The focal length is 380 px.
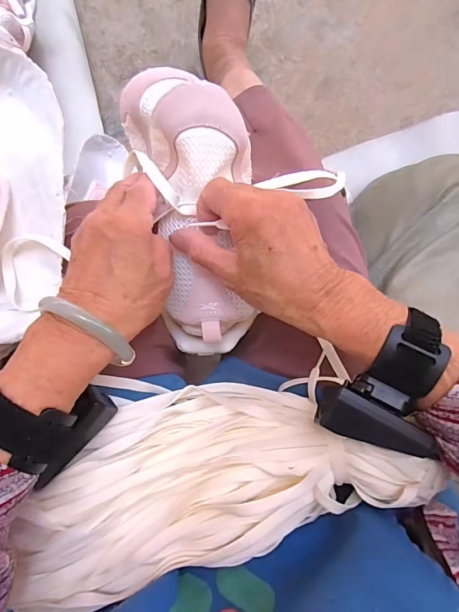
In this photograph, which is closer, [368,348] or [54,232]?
[368,348]

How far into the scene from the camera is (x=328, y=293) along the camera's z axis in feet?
0.799

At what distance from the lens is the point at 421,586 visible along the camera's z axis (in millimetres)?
196

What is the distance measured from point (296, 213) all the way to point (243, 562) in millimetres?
224

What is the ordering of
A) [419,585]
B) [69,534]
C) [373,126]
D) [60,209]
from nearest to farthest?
[419,585], [69,534], [60,209], [373,126]

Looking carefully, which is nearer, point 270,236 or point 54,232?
point 270,236

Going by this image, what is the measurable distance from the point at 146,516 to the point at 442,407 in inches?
7.75

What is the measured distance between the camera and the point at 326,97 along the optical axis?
2.273 ft

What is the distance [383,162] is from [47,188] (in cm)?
63.3

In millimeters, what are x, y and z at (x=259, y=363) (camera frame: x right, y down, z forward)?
(29, 55, 366)

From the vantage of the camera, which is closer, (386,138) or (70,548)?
(70,548)

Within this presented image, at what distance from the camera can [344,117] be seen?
2.308 feet

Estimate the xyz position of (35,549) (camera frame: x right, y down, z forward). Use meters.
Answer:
(-0.125, 0.157, 0.247)

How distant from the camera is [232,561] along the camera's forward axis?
238 mm

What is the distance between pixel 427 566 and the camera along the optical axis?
213 mm

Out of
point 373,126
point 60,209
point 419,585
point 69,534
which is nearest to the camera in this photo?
point 419,585

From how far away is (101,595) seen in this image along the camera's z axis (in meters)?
0.245

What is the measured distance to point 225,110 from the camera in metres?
0.273

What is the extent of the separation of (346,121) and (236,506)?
2.269ft

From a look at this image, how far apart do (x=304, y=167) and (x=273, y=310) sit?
0.169 m

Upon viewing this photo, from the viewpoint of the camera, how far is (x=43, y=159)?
0.928 ft

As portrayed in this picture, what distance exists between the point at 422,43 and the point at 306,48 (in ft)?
0.780

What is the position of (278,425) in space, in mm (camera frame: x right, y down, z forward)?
(35, 86, 277)
